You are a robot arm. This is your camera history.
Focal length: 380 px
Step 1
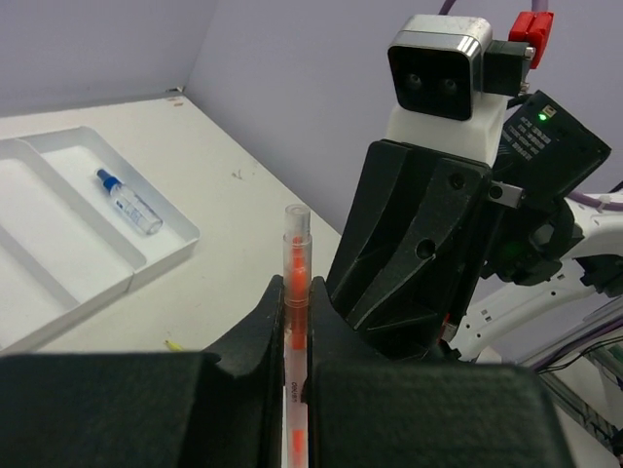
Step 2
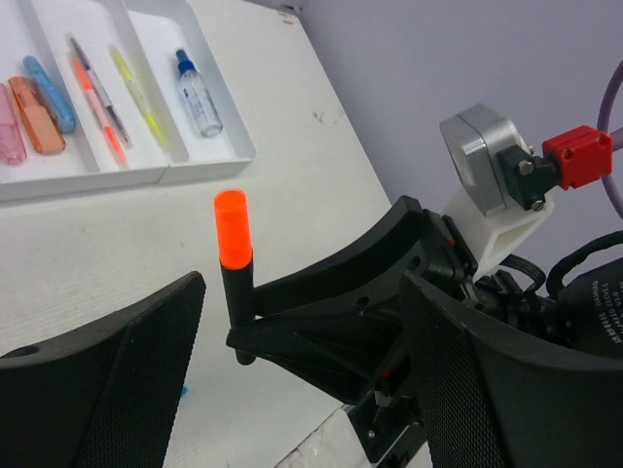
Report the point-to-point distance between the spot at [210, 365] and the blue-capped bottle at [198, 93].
35.2 cm
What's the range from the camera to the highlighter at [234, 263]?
19.1 cm
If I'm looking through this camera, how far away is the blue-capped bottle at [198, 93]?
51.2 cm
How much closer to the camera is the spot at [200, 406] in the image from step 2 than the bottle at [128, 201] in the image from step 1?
18.6 cm
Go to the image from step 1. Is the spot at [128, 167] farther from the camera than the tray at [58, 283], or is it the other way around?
the spot at [128, 167]
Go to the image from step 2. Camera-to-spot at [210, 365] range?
40.8 cm
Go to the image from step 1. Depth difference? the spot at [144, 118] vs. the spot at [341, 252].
57.9 cm
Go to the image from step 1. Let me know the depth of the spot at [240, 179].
80.1 cm
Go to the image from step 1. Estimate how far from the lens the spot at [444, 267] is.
18.3 cm
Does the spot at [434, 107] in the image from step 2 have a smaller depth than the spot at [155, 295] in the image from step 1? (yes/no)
no
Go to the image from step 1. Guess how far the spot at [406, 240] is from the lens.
16.9 cm
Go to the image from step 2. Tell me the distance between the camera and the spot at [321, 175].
66.1 cm
